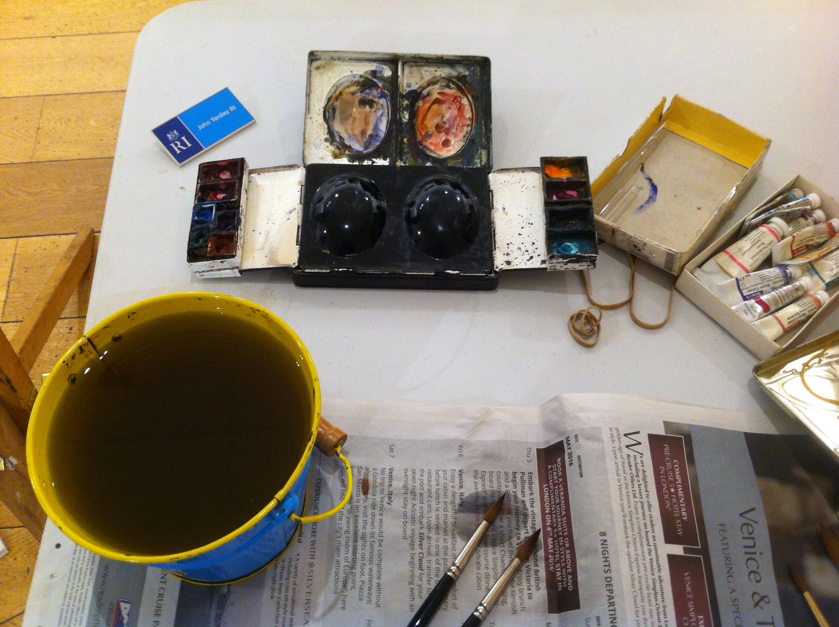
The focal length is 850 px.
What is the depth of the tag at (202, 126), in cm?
72.1
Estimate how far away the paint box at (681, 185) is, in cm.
66.0
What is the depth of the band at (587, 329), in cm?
61.2
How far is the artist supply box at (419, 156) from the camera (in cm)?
66.6
